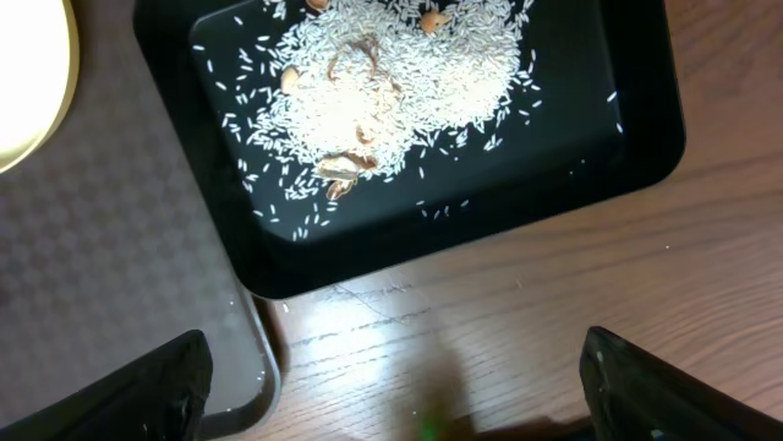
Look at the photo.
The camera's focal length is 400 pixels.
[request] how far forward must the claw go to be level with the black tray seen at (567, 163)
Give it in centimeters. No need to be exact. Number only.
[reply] 18
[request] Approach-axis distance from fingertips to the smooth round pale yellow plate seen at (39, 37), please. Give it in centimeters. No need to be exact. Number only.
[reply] 19
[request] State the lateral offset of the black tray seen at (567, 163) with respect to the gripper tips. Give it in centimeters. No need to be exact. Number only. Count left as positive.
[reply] -12
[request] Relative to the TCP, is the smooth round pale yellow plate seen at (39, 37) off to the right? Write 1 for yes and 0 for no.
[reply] 0
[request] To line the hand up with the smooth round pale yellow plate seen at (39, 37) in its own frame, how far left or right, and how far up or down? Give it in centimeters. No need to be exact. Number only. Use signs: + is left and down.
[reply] (21, -7)
